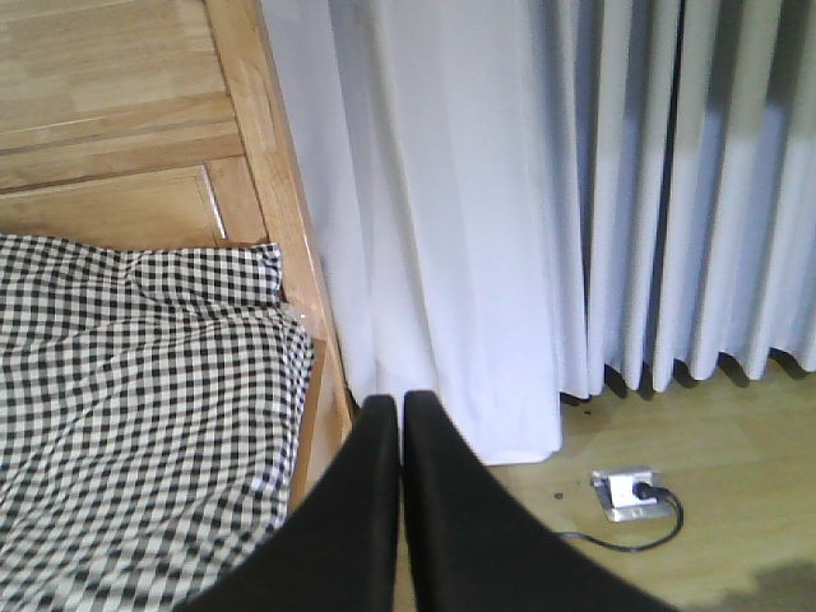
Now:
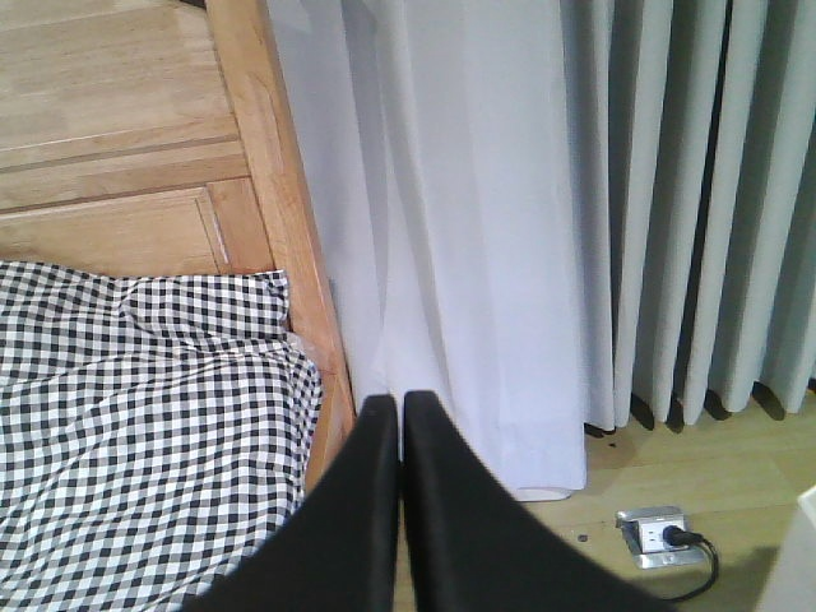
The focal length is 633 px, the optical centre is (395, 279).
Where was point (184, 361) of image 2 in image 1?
[186, 324]
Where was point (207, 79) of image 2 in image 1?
[205, 64]
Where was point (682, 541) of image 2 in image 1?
[650, 495]
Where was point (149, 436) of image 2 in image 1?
[157, 389]
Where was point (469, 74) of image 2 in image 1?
[447, 60]
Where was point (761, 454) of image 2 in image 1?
[726, 418]
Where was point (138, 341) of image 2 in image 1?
[143, 307]
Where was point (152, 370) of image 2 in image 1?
[157, 331]
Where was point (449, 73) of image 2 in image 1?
[428, 59]
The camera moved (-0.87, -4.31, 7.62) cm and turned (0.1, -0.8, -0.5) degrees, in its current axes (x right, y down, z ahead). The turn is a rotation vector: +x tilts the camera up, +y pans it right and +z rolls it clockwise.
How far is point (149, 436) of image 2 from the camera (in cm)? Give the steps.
Same point in image 1: (157, 389)
Lens distortion: small
With the camera's turn undone = (157, 389) rotated by (-0.1, 0.8, 0.5) degrees = (166, 388)
Shift in y = 388 - 436 = -48 px
Pixels from centre = 388 - 279 = 109 px
Depth = (focal length * move down - pixels from centre * move ahead) / shift = (633 * (-4.31) - 109 * 7.62) / (-48) = (-2728.23 - 830.58) / (-48) = -3558.81 / (-48) = 74.1 cm
